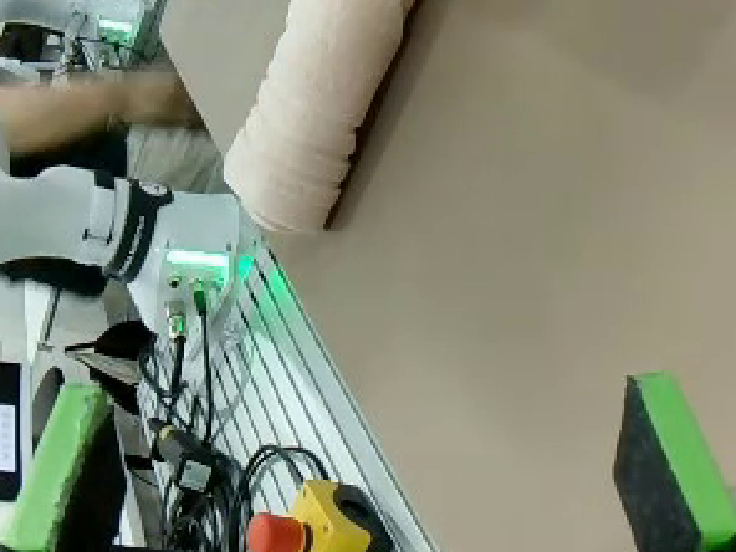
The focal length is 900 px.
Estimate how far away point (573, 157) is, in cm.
40.1
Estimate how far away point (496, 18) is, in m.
0.483
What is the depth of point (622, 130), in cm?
37.7
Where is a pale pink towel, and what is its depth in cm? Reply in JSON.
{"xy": [287, 165], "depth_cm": 55.2}
